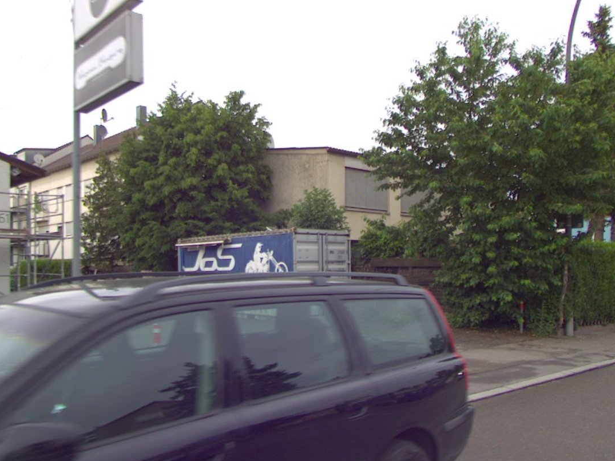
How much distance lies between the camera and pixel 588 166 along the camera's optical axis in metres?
13.0

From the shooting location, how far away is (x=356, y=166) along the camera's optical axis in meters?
23.7

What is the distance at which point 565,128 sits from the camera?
1214 cm

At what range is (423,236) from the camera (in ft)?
53.3

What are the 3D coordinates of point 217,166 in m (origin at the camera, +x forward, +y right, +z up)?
(22.06, -3.55, 2.39)

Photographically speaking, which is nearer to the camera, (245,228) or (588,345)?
(588,345)

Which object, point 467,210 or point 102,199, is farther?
point 102,199

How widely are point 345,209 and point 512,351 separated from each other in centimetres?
1272

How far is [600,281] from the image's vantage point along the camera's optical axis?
1534 centimetres

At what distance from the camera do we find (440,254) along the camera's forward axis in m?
15.0

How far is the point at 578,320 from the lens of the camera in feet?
48.3

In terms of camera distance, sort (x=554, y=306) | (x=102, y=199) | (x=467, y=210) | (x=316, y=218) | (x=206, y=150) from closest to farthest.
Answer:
1. (x=467, y=210)
2. (x=554, y=306)
3. (x=316, y=218)
4. (x=206, y=150)
5. (x=102, y=199)

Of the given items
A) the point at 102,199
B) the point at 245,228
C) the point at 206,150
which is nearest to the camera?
the point at 245,228

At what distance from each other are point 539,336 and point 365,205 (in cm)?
1161

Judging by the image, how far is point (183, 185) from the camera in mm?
20972

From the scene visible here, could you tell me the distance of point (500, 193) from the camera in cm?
1354

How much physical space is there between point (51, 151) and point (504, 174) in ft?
143

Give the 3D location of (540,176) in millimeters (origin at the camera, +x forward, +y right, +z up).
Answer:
(12755, 4901, 1083)

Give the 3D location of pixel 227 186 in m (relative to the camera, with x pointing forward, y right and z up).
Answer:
(22.06, -3.17, 1.65)

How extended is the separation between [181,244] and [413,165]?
9.04 metres

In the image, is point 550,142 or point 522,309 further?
point 522,309

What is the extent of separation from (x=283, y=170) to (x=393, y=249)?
27.6ft

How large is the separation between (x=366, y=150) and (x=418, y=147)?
1.24m
